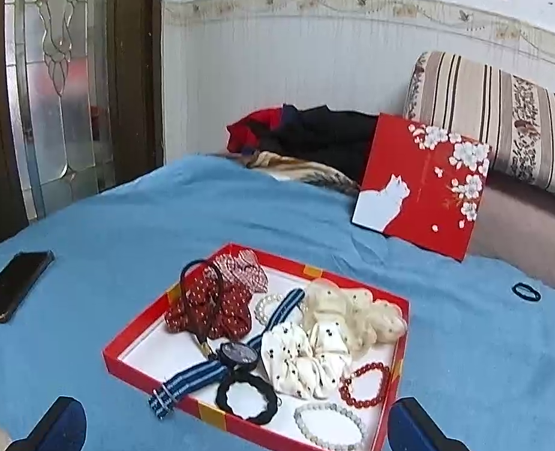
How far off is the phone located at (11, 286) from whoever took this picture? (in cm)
I'd estimate 41.1 centimeters.
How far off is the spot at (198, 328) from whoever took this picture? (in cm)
I'd estimate 35.7 centimeters.
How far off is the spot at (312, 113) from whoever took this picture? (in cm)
I'd estimate 98.9 centimeters.
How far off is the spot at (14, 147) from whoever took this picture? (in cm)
I'd estimate 80.5 centimeters.
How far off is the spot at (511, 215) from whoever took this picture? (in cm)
I'd estimate 67.9 centimeters.
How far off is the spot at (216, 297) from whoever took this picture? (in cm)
I'd estimate 38.7 centimeters.
